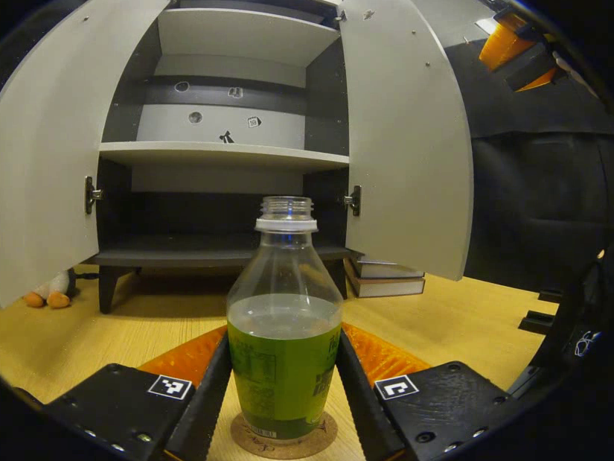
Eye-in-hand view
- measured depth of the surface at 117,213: 35.9 centimeters
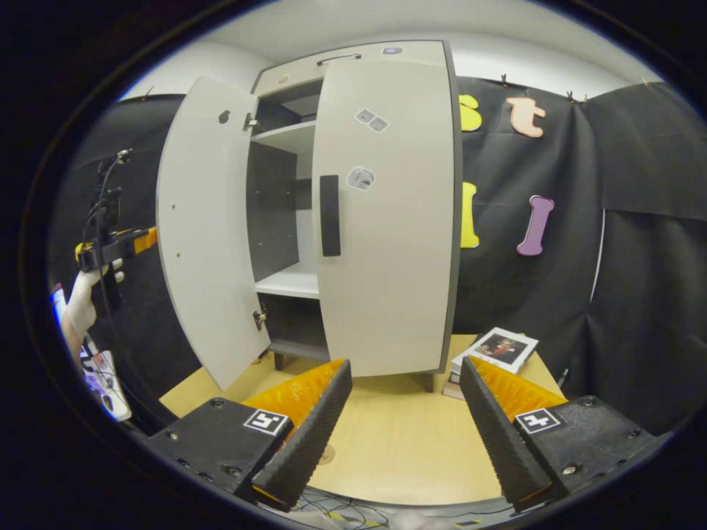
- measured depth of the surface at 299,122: 68.2 centimeters
